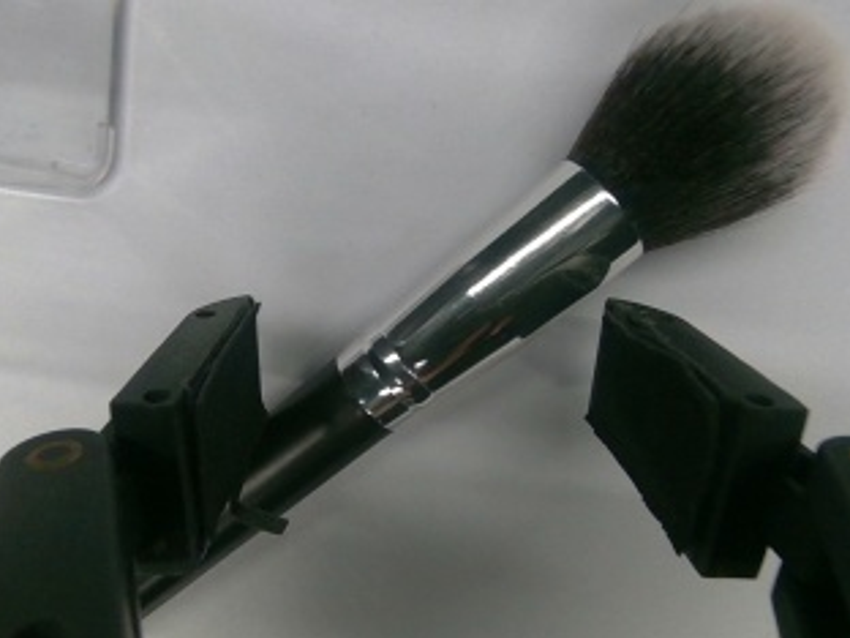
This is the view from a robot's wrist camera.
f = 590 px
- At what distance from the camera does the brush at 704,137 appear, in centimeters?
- It's about 8 centimeters away.
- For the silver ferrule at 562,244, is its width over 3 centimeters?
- No.
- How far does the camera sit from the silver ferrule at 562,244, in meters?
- The camera is 0.09 meters from the silver ferrule at 562,244.
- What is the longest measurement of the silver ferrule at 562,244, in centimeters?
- Around 5 centimeters, longest side.
